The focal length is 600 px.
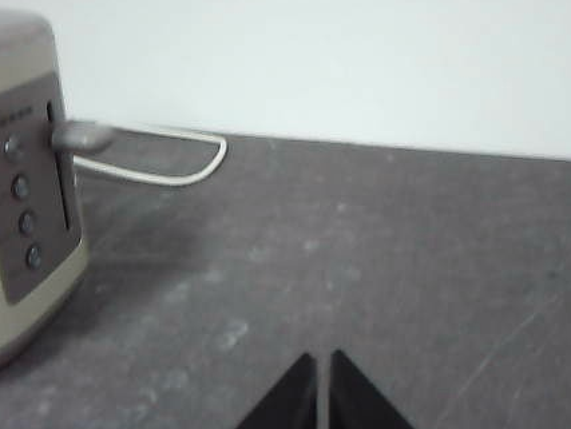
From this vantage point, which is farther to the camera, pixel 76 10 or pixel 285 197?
pixel 76 10

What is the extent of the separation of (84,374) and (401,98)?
49.2 cm

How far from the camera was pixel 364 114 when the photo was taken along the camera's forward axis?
0.721m

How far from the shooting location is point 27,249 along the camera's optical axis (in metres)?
0.337

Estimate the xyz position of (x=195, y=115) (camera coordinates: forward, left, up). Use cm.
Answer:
(76.3, 11.1, 12.4)

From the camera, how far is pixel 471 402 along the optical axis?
0.328m

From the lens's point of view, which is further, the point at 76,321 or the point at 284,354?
the point at 76,321

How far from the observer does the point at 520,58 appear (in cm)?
66.1

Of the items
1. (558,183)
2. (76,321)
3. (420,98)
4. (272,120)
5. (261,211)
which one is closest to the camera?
(76,321)

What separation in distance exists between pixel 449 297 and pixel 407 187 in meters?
0.208

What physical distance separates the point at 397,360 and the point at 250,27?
18.53 inches

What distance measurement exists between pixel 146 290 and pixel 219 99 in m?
0.374

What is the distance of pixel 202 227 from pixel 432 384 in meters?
0.253

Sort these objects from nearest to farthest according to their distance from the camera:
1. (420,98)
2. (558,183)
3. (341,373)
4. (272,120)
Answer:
(341,373)
(558,183)
(420,98)
(272,120)

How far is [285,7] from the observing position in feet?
2.252

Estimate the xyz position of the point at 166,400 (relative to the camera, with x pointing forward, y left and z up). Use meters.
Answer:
(0.328, 0.064, -0.100)

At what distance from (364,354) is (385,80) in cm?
41.9

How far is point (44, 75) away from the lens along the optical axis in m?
0.340

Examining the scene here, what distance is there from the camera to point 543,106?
678 millimetres

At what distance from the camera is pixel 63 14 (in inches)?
29.12

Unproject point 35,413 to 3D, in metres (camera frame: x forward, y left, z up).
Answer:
(0.318, 0.128, -0.103)

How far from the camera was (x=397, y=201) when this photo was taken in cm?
58.1

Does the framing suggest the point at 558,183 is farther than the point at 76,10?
No
